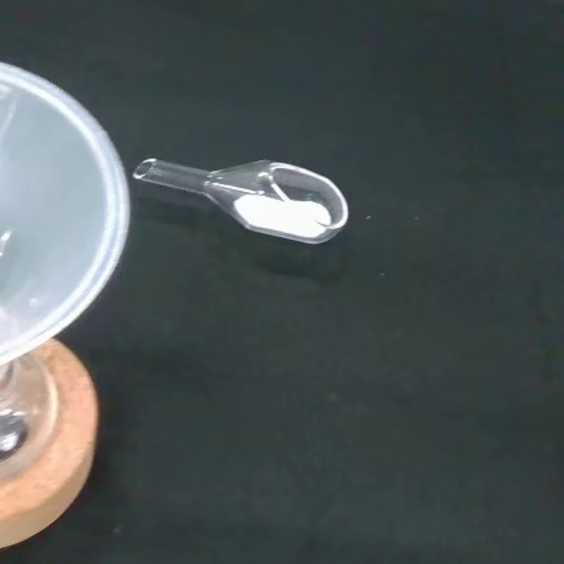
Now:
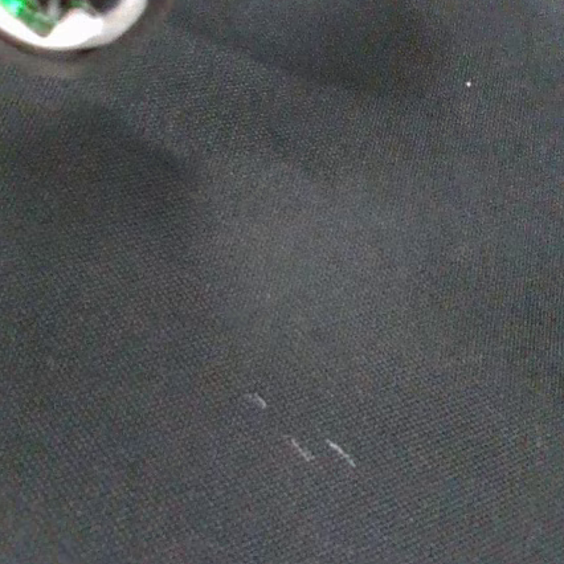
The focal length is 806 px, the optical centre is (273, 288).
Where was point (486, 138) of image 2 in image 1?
[399, 288]
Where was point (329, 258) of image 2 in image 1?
[352, 340]
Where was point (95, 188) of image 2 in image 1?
[269, 328]
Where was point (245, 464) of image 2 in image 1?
[340, 410]
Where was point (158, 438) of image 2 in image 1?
[311, 406]
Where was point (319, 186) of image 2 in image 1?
[343, 315]
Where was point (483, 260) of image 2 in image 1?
[406, 333]
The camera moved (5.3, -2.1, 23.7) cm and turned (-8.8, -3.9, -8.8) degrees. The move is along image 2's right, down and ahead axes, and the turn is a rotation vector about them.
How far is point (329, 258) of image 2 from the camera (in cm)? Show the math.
Same point in image 1: (352, 340)
Lens distortion: small
Corrected for the turn = (352, 340) rotated by (8.8, 3.9, 8.8) degrees = (408, 232)
Parallax in x = 408 - 329 = 79 px
Pixels from centre = 408 - 273 = 135 px
Depth = (focal length * move right - pixels from centre * move ahead) / parallax = (806 * 5.3 - 135 * 23.7) / 79 = (4271.8 - 3199.5) / 79 = 1072.3 / 79 = 13.6 cm
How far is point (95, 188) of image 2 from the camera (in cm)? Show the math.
Same point in image 1: (269, 328)
Lens distortion: small
Corrected for the turn = (269, 328) rotated by (8.8, 3.9, 8.8) degrees = (327, 207)
Parallax in x = 327 - 95 = 232 px
Pixels from centre = 327 - 273 = 54 px
Depth = (focal length * move right - pixels from centre * move ahead) / parallax = (806 * 5.3 - 54 * 23.7) / 232 = (4271.8 - 1279.8) / 232 = 2992 / 232 = 12.9 cm
